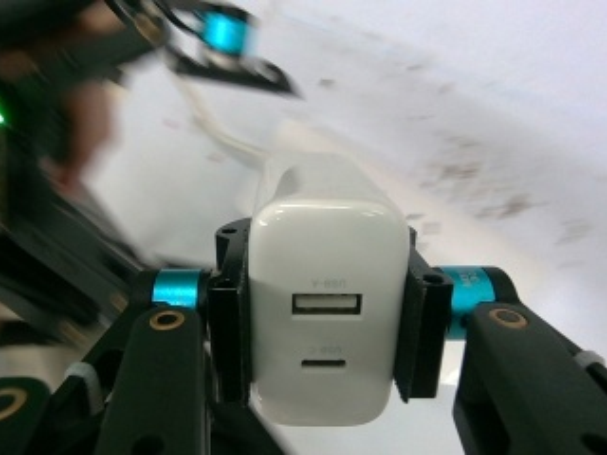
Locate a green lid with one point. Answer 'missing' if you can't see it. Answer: missing
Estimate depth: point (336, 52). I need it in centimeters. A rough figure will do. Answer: 35cm
